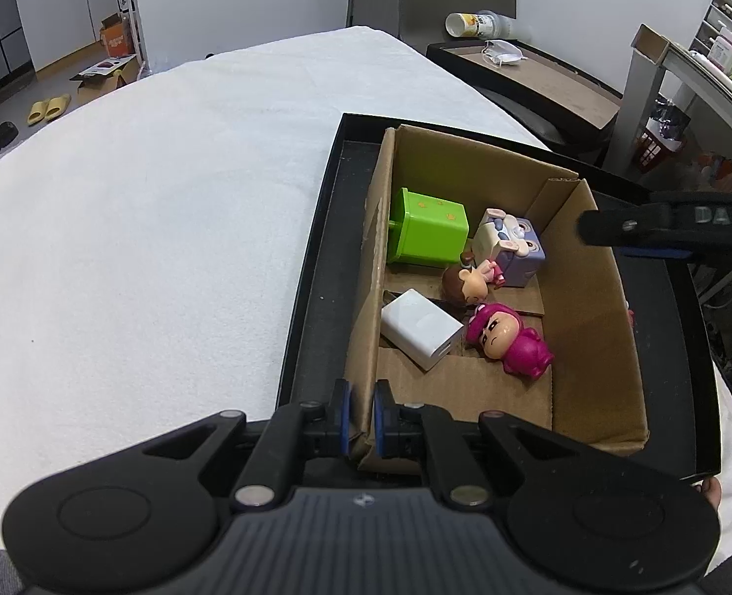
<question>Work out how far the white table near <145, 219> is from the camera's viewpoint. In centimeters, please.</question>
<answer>Maybe 28.4 cm.</answer>
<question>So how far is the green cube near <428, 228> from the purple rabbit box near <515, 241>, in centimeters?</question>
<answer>My estimate is 6.7 cm.</answer>
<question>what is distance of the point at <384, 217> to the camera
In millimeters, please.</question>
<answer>Approximately 180 mm.</answer>
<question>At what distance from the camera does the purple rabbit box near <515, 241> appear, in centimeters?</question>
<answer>It's about 24.5 cm away.</answer>
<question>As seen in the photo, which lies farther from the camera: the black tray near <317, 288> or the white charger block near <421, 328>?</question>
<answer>I'd go with the black tray.</answer>
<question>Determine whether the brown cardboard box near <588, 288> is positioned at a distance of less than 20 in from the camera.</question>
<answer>yes</answer>
